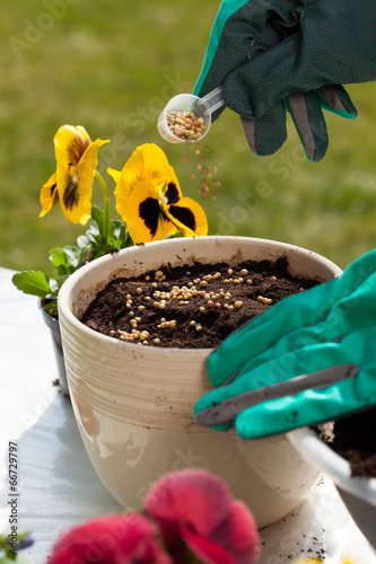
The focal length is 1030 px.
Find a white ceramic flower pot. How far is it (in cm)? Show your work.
Location: (169, 388)
Edges: (111, 255), (260, 526)
Size in the image = √((260 - 111)² + (526 - 255)²) = 309 px
Physical size ≈ 21.9 cm
Distance = focal length × physical size / size in the image = 1030 × 21.9 / 309 = 73.0 cm
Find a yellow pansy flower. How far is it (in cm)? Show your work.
Location: (155, 199)
Edges: (128, 160), (184, 235)
Size in the image = √((184 - 128)² + (235 - 160)²) = 94 px
Physical size ≈ 8.0 cm
Distance = focal length × physical size / size in the image = 1030 × 8.0 / 94 = 87.7 cm
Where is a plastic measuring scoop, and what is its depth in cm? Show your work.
Location: (190, 106)
Edges: (158, 130), (221, 94)
Size in the image = √((221 - 158)² + (130 - 94)²) = 73 px
Physical size ≈ 6.1 cm
Distance = focal length × physical size / size in the image = 1030 × 6.1 / 73 = 86.1 cm
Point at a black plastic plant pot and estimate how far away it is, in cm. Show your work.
Location: (57, 347)
Edges: (42, 300), (68, 396)
Size in the image = √((68 - 42)² + (396 - 300)²) = 99 px
Physical size ≈ 8.5 cm
Distance = focal length × physical size / size in the image = 1030 × 8.5 / 99 = 88.4 cm
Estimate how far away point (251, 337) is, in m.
0.693
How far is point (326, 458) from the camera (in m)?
0.619
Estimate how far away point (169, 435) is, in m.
0.717
